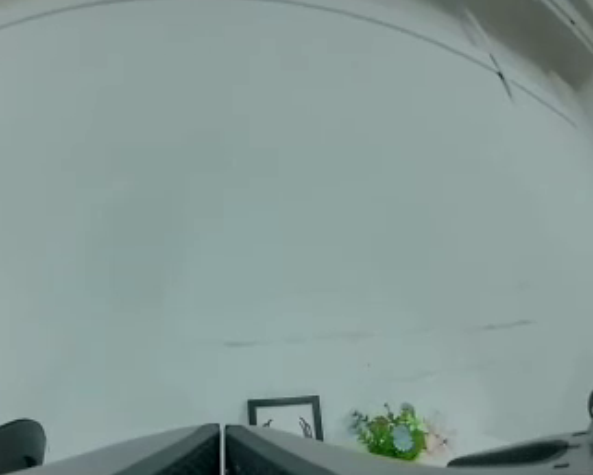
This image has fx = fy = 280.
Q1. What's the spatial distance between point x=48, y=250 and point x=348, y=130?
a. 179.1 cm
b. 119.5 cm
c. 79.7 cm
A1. c.

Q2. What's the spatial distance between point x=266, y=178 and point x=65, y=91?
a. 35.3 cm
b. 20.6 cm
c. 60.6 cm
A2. c.

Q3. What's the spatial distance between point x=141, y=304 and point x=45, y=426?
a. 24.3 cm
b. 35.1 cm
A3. b.

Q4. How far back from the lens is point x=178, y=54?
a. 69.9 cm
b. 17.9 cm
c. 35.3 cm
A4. a.

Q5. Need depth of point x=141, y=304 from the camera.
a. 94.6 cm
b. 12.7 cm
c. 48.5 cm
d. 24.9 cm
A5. c.

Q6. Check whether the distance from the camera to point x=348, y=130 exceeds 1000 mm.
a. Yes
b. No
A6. b.

